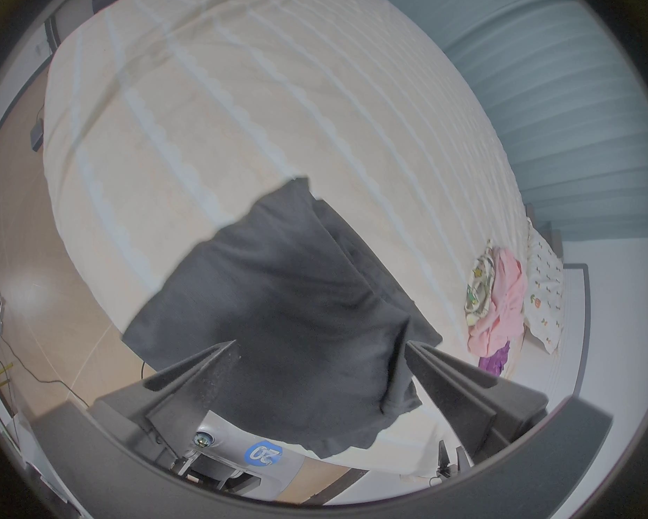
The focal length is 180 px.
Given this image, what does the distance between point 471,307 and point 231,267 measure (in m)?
0.394

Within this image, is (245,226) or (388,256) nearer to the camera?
(245,226)

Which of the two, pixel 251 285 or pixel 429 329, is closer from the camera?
pixel 251 285

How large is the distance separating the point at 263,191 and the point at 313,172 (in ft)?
0.183

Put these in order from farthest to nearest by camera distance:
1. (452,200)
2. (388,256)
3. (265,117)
(452,200) → (388,256) → (265,117)

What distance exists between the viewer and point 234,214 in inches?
5.60

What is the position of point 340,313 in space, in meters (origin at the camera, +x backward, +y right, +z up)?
(-0.167, 0.016, -0.051)

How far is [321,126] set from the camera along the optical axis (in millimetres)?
178

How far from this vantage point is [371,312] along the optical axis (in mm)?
177

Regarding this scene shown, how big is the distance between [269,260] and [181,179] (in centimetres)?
10.5

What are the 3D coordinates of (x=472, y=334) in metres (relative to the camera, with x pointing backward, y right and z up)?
(-0.303, 0.316, -0.160)

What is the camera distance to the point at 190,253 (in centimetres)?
12.0

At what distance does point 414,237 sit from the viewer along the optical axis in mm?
233

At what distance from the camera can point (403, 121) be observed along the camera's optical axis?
24.0 centimetres

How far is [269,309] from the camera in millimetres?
143

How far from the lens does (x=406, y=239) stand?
0.226 metres

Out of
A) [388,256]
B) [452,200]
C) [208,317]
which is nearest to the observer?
[208,317]

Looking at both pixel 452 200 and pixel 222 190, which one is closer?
pixel 222 190

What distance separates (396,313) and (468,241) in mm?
262

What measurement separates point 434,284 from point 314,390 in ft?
0.727

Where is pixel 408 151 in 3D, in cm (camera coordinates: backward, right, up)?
(-23.7, 12.9, 16.3)

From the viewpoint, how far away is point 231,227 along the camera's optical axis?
0.430ft

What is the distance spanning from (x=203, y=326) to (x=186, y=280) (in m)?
0.037
